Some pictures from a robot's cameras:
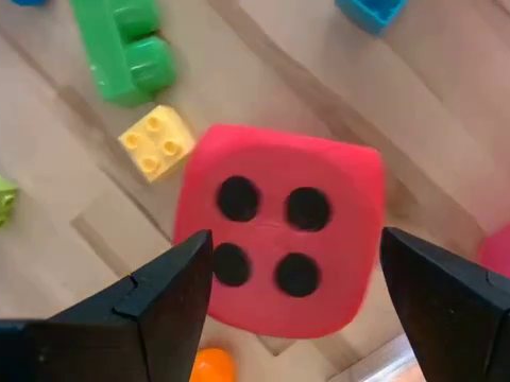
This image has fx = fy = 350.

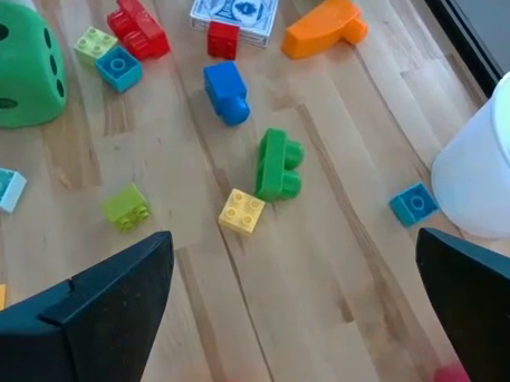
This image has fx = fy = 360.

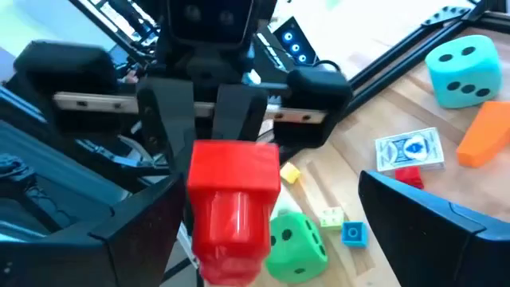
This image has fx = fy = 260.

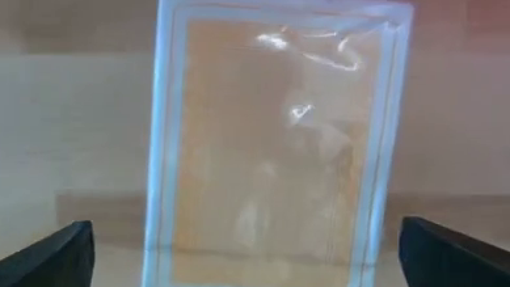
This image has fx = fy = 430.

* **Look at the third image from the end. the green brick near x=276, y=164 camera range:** 33 centimeters
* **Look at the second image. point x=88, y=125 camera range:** 36 centimeters
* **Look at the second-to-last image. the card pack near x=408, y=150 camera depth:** 41 centimeters
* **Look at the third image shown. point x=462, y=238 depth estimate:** 6 centimeters
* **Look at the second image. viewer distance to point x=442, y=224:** 37 centimeters
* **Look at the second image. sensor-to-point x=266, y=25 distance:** 41 centimeters
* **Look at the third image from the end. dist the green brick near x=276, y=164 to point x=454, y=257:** 25 centimeters
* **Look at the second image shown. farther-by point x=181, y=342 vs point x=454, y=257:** 21 centimeters
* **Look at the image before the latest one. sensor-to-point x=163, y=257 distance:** 9 centimeters
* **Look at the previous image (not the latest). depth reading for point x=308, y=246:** 37 centimeters
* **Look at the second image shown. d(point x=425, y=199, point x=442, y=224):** 4 centimeters
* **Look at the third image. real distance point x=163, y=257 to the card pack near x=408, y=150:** 43 centimeters
